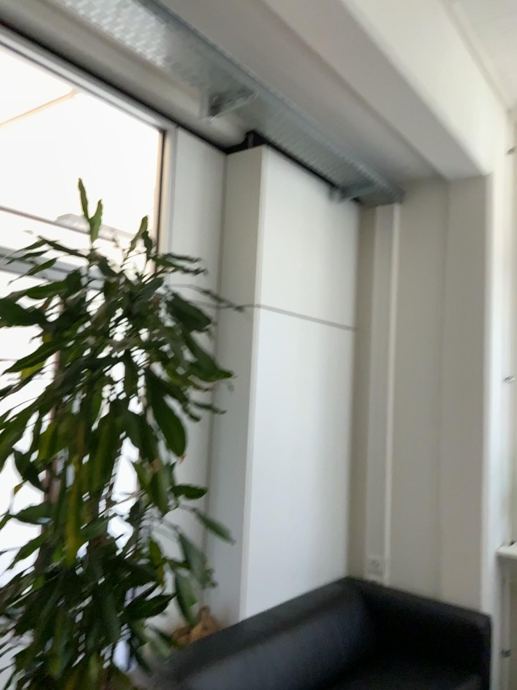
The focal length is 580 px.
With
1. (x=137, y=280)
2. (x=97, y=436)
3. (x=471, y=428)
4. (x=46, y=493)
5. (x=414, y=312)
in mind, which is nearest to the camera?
(x=97, y=436)

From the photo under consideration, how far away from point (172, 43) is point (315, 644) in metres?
2.70

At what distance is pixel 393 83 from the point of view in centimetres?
237

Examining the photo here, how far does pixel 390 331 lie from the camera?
3.58 metres

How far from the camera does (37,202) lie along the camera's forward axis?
4.52m

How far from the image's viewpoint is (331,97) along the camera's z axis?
2.58 m

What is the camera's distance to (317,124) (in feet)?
9.35

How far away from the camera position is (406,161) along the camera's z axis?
3.19 meters

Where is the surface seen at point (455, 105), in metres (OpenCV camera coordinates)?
(1.01, -1.19, 2.95)

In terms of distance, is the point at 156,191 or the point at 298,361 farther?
the point at 298,361

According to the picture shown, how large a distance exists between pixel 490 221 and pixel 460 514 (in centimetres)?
169

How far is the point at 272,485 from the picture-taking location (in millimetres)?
2990

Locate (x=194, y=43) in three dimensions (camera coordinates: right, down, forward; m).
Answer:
(-0.25, -1.14, 2.23)

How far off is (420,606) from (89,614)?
2.09 meters

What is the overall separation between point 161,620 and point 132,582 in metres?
1.00

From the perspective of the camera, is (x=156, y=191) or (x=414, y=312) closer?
(x=156, y=191)

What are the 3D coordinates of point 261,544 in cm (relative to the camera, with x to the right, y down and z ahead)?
(2, 104, 290)

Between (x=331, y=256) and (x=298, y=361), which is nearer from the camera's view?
(x=298, y=361)

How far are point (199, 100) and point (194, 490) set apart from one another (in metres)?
1.75

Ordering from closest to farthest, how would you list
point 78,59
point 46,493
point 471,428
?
point 46,493 → point 78,59 → point 471,428

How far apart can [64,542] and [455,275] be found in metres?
2.64

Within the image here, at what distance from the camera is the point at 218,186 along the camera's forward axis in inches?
119

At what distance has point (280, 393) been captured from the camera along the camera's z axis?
3.07 metres
